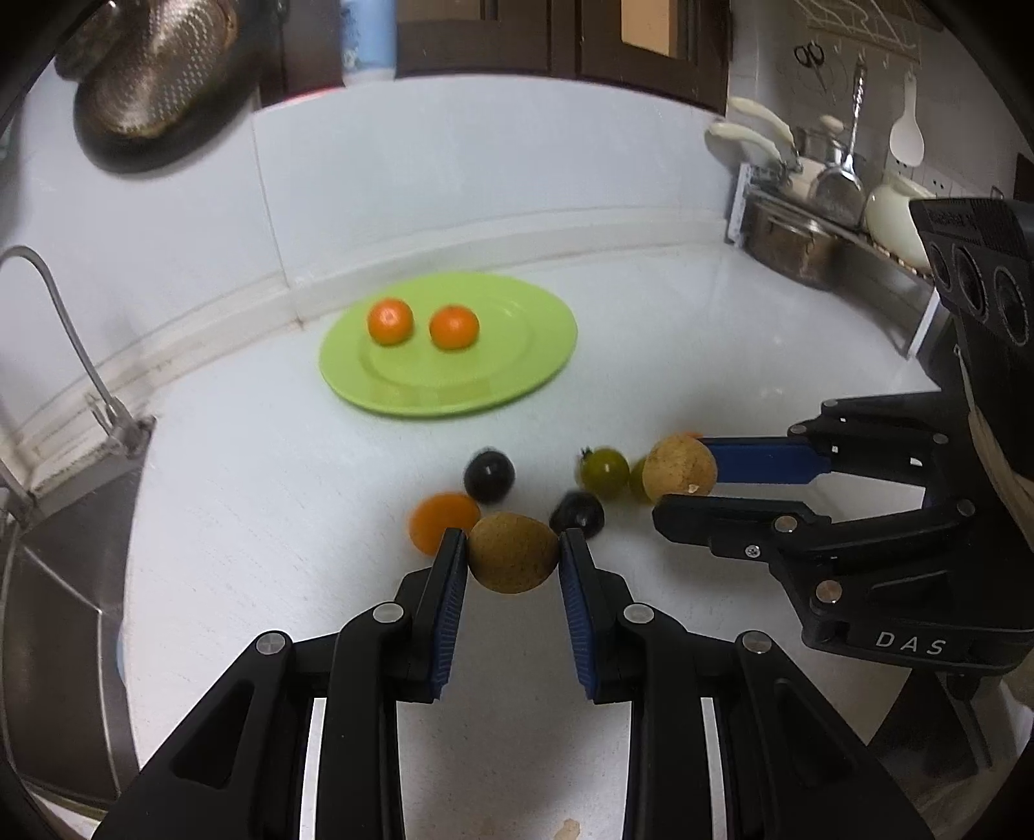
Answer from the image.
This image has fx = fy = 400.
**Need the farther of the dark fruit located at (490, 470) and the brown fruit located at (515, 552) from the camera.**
For the dark fruit located at (490, 470) versus the brown fruit located at (515, 552), the deeper object is the dark fruit.

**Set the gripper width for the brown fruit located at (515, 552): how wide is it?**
A gripper closing on the brown fruit located at (515, 552) needs an opening of about 1.0 inches.

